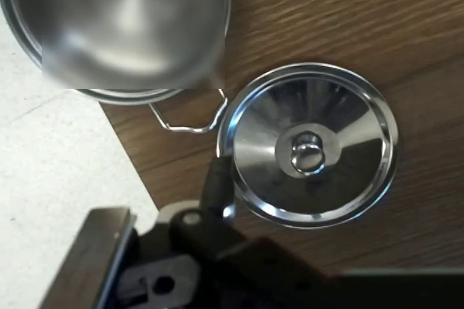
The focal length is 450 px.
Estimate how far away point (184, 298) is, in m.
0.12
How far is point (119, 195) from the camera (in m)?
1.05
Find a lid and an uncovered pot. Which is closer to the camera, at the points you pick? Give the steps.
Lid: at (312, 192), depth ~ 25.1 cm
Uncovered pot: at (135, 10), depth ~ 22.1 cm
Comparison: 22.1 < 25.1
Closer: uncovered pot
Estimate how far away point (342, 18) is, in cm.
21.9
